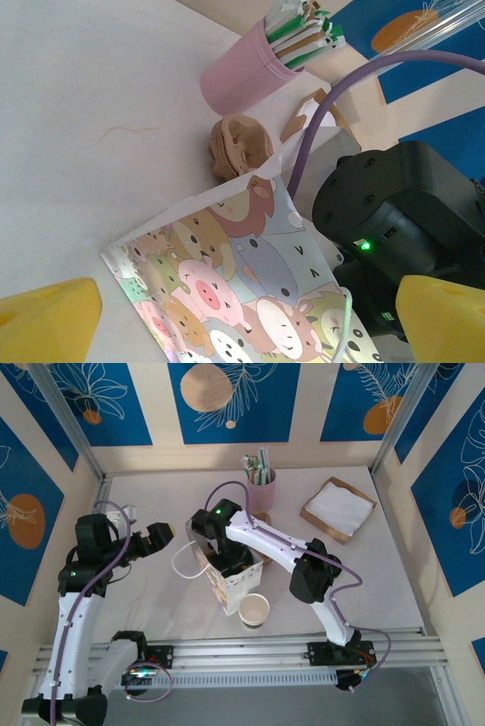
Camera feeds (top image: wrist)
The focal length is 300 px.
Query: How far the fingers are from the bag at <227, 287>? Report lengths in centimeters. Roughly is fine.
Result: Around 13 centimeters
